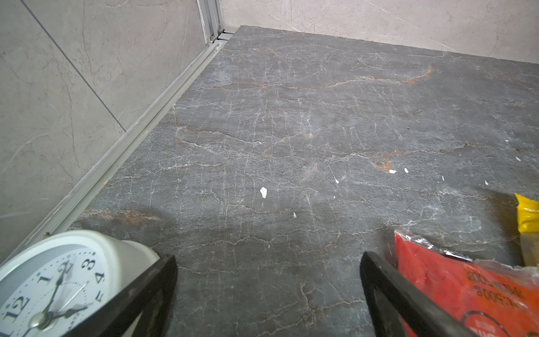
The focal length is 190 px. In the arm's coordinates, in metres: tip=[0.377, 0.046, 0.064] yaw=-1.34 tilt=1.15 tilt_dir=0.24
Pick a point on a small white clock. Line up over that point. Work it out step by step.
Small white clock: pixel (58, 277)
Where the gripper would land: (268, 285)
Gap right in the picture ~ -0.116 m
Gap up in the picture ~ -0.001 m
Picture right, in the arm's axes = (cos(yaw), sin(yaw)) = (cos(-1.34), sin(-1.34)) = (0.229, -0.973)
Picture up, in the arm's axes = (-sin(yaw), cos(yaw)) = (0.973, 0.229)
Move = gap right * picture right + gap up * picture up = -0.116 * (0.229, -0.973) + (-0.001) * (0.973, 0.229) = (-0.028, 0.113) m
New position = tip + move = (0.377, 0.046) + (-0.028, 0.113) = (0.349, 0.159) m
Distance to move = sqrt((-0.028)**2 + 0.113**2) = 0.116 m
Lined up to begin with (within 0.02 m)? 0.116 >= 0.02, so no
